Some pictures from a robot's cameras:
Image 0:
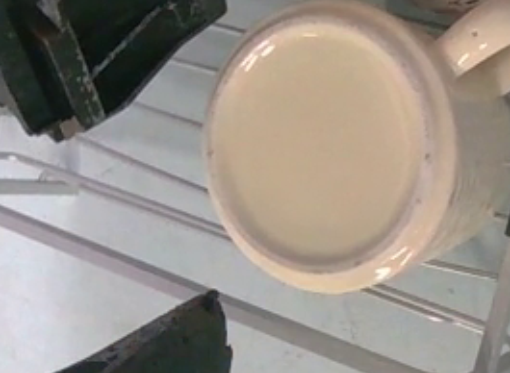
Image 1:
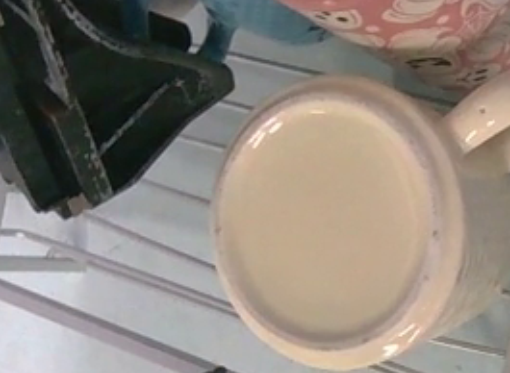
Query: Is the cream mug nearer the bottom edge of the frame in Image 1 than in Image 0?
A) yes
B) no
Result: A
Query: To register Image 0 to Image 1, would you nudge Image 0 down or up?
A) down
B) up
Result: A
